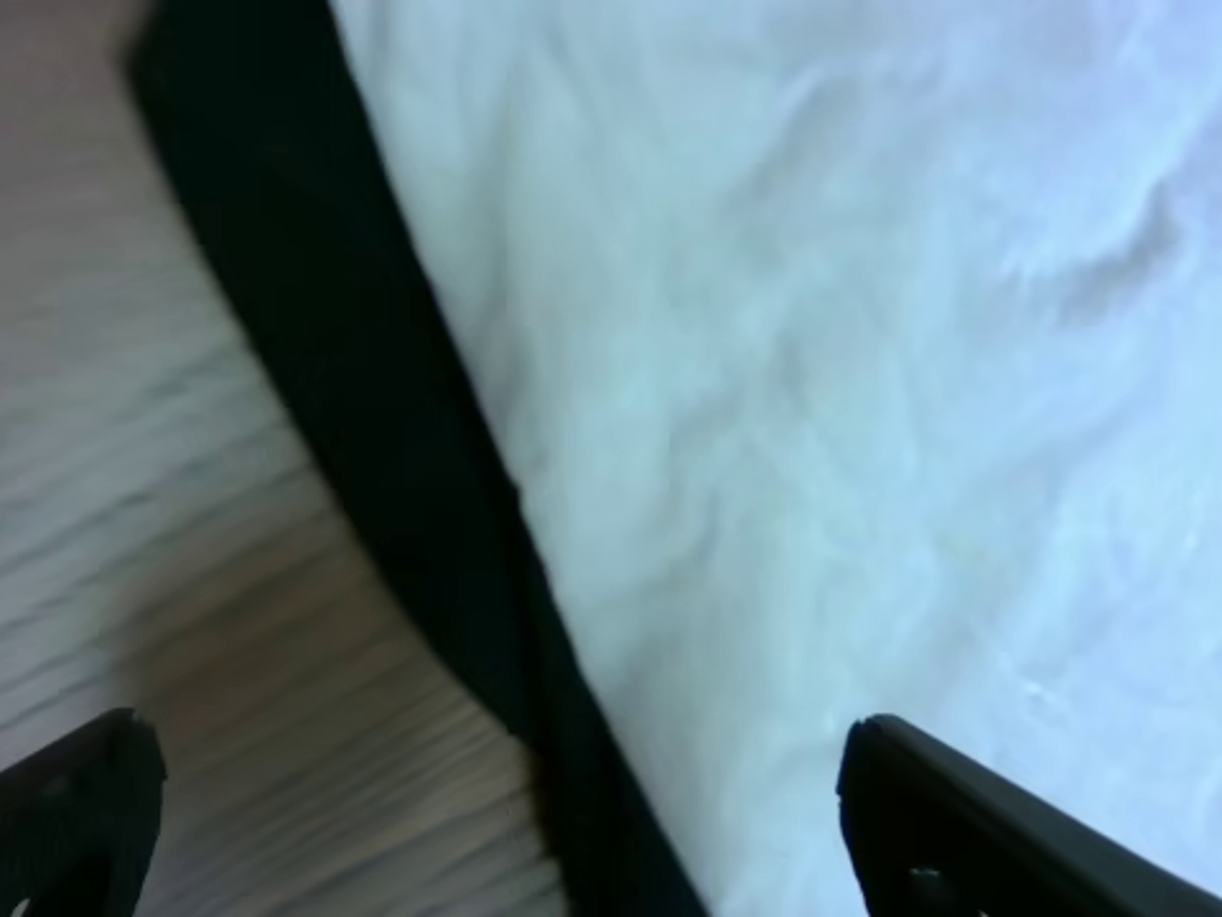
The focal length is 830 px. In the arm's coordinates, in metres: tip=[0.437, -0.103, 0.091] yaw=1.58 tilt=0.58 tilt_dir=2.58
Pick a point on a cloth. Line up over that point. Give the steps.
Cloth: pixel (871, 263)
Going straight down, the gripper lands at: (356, 630)
Offset right in the picture ≈ 0.131 m
Offset up in the picture ≈ 0.092 m
Picture right, in the arm's axes = (cos(yaw), sin(yaw)) = (cos(1.58), sin(1.58)) = (-0.009, 1.000)
Picture up, in the arm's axes = (-sin(yaw), cos(yaw)) = (-1.000, -0.009)
Move = offset right * picture right + offset up * picture up = 0.131 * (-0.009, 1.000) + 0.092 * (-1.000, -0.009) = (-0.093, 0.130) m
New position = tip + move = (0.437, -0.103) + (-0.093, 0.130) = (0.344, 0.027) m
Distance to move = sqrt((-0.093)^2 + 0.130^2) = 0.160 m
Lined up to begin with (within 0.02 m)? 0.160 >= 0.02, so no
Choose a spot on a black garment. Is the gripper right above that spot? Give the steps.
Black garment: pixel (248, 100)
Going straight down, the gripper lands at: (356, 630)
Offset right in the picture ≈ -0.026 m
Offset up in the picture ≈ 0.117 m
Picture right, in the arm's axes = (cos(yaw), sin(yaw)) = (cos(1.58), sin(1.58)) = (-0.009, 1.000)
Picture up, in the arm's axes = (-sin(yaw), cos(yaw)) = (-1.000, -0.009)
Move = offset right * picture right + offset up * picture up = -0.026 * (-0.009, 1.000) + 0.117 * (-1.000, -0.009) = (-0.117, -0.027) m
New position = tip + move = (0.437, -0.103) + (-0.117, -0.027) = (0.320, -0.130) m
Distance to move = sqrt((-0.117)^2 + (-0.027)^2) = 0.120 m
Lined up (within 0.02 m)? 0.120 >= 0.02, so no
